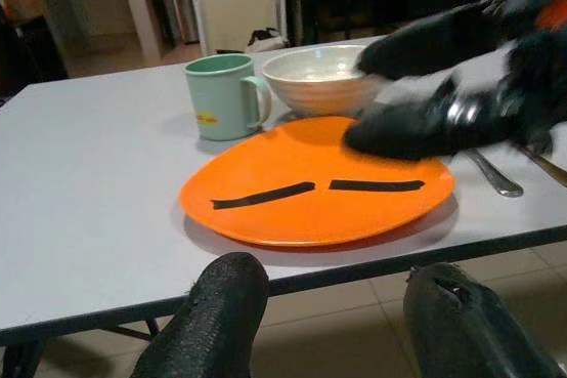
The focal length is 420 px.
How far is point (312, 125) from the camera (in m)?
0.460
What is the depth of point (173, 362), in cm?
6.1
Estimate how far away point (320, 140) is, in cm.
43.9
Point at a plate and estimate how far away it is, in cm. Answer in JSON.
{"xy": [306, 196], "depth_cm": 36.8}
